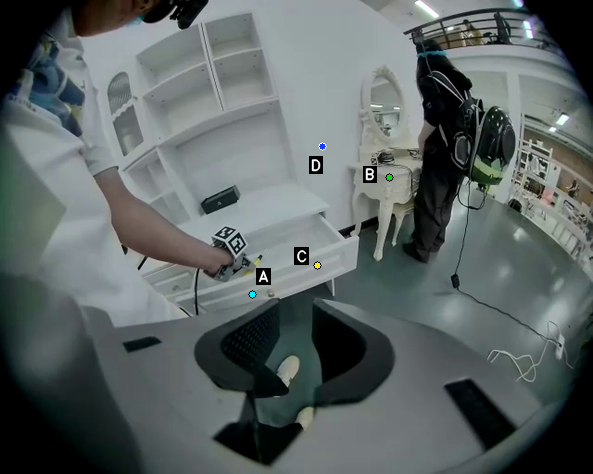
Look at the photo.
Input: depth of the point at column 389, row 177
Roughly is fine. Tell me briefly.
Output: 75 centimeters or so.
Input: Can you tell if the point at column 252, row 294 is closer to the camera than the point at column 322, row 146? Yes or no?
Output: Yes
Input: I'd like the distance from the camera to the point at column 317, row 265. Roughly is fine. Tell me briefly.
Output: Roughly 41 centimeters from the viewpoint.
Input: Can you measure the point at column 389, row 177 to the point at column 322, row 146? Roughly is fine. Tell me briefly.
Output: 53 centimeters
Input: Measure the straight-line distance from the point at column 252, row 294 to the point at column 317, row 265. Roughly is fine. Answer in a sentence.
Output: I get 22 centimeters.
